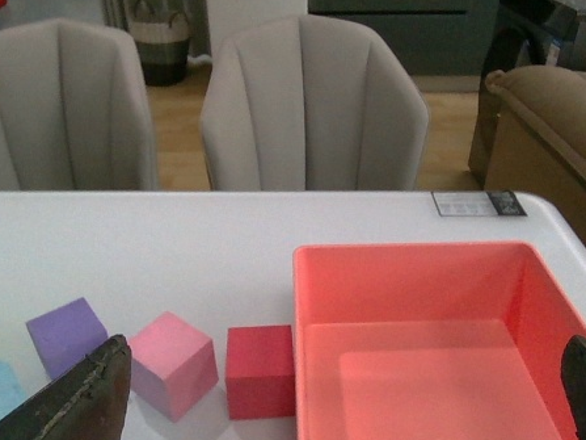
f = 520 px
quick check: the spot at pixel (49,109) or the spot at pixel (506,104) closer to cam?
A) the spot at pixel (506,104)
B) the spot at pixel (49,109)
B)

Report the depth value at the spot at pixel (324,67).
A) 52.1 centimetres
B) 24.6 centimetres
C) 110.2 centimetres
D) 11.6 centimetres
C)

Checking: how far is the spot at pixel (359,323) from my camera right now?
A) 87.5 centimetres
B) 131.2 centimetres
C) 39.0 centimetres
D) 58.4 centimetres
D)

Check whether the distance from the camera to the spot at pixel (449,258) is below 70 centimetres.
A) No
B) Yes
B)

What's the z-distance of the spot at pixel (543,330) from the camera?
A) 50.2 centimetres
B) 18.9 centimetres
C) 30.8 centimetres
A)

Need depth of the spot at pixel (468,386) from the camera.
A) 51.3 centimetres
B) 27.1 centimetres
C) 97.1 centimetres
A)

